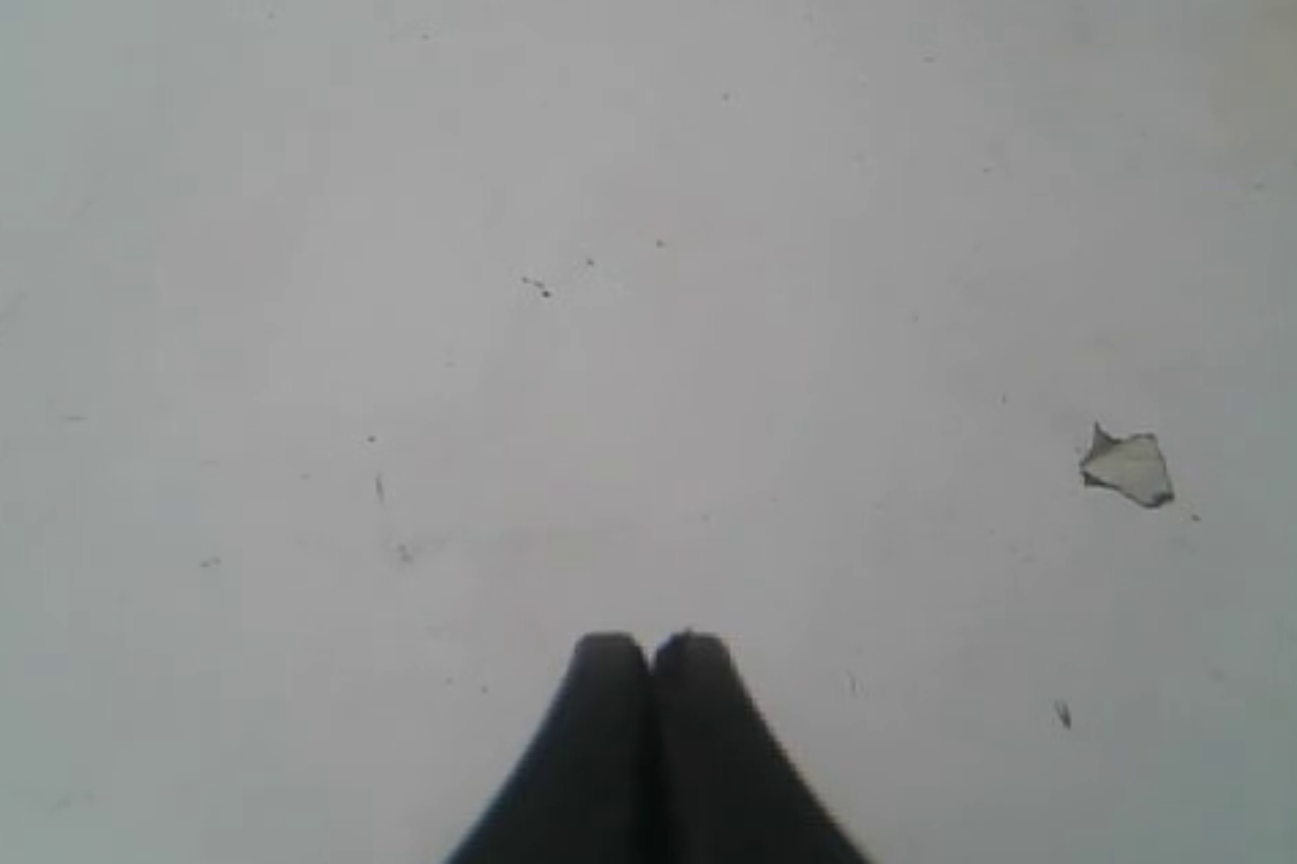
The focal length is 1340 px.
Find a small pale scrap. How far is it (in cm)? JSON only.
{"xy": [1129, 464], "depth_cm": 29.8}
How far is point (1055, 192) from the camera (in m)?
0.36
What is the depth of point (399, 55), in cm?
36.1
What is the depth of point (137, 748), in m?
0.22
